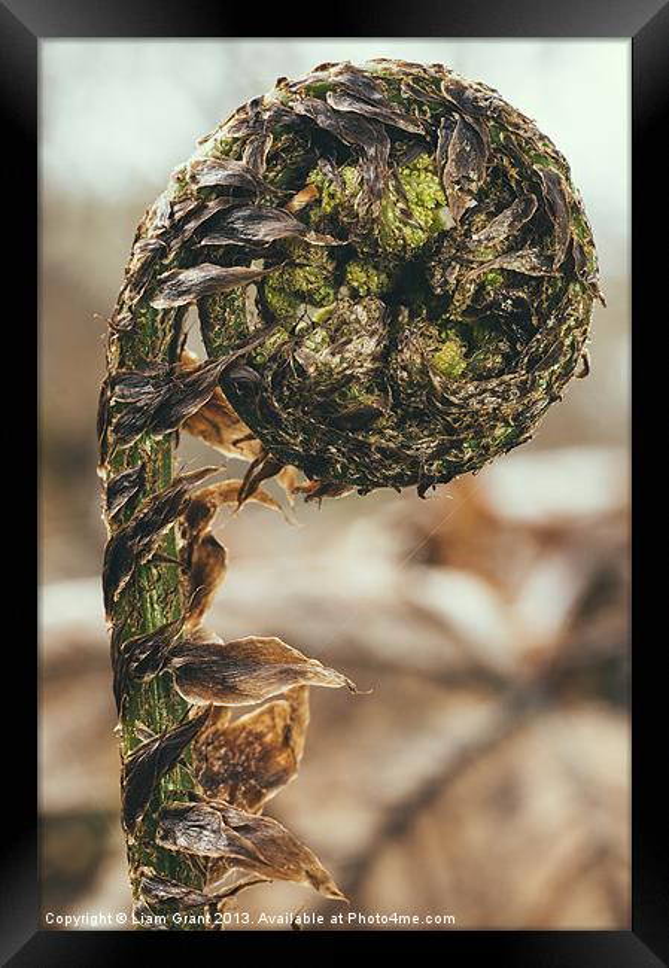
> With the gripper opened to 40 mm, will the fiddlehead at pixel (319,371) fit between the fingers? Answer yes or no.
Yes.
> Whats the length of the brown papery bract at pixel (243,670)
14 mm.
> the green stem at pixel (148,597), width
5 mm.
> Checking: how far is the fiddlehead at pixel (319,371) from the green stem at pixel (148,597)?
22 mm.
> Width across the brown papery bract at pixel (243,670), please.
5 mm.
